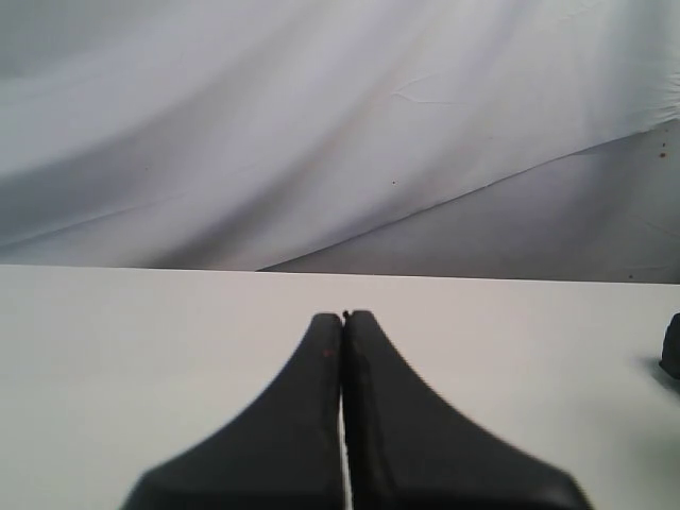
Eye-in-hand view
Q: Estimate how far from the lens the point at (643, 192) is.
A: 38.4 in
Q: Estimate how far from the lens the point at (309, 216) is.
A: 36.8 in
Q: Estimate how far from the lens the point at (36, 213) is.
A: 34.1 in
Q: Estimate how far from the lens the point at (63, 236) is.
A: 35.1 in
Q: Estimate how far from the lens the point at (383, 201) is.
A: 37.0 in
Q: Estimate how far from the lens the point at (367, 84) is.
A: 33.5 in
